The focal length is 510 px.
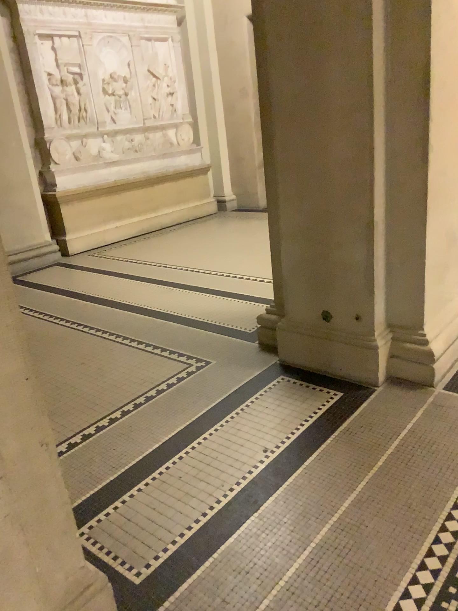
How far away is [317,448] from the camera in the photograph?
2160 mm

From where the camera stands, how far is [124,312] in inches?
159

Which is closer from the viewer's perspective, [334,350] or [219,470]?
[219,470]

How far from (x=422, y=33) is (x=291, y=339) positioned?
5.23ft

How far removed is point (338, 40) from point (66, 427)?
7.28 feet

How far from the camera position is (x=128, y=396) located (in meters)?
2.77

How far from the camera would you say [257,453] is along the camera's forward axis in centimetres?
218

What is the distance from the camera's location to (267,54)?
2451mm

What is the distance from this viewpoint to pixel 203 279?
4.63 meters

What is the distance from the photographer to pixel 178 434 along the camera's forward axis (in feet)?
7.81

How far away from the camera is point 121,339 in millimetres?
3555

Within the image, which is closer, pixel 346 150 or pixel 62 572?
pixel 62 572

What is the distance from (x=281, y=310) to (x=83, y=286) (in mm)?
2510

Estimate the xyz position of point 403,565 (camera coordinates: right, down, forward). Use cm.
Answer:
(54, 83, 157)

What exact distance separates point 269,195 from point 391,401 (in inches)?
51.8

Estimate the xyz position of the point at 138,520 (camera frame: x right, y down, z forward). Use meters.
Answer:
(-0.33, 0.82, 1.87)

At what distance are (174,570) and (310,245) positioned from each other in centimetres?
164

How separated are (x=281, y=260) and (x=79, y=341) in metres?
1.65

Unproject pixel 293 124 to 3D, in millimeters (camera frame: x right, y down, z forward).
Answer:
(322, -859, 2486)

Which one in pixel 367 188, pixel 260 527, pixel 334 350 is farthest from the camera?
pixel 334 350

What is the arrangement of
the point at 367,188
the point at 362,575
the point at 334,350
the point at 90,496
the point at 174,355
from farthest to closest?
the point at 174,355 → the point at 334,350 → the point at 367,188 → the point at 90,496 → the point at 362,575

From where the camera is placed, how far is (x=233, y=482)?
2.01 meters

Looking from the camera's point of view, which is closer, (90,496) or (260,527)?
(260,527)
